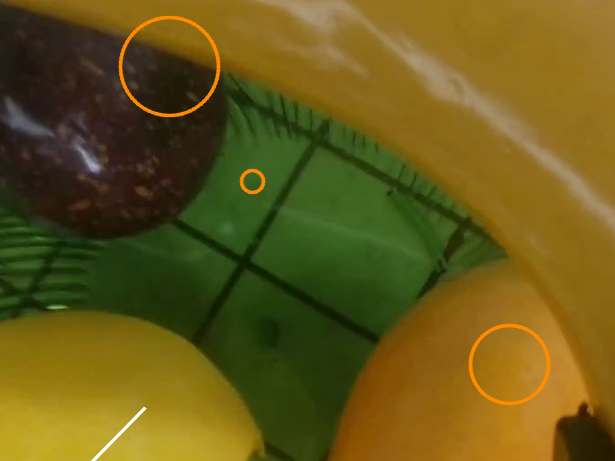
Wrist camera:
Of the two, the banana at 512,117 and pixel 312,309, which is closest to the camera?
The banana at 512,117.
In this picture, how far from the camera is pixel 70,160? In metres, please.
0.182 meters.
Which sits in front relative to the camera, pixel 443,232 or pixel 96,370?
Pixel 96,370.
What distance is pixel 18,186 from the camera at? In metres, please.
0.187 meters.
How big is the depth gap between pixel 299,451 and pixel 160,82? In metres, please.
0.043 meters.
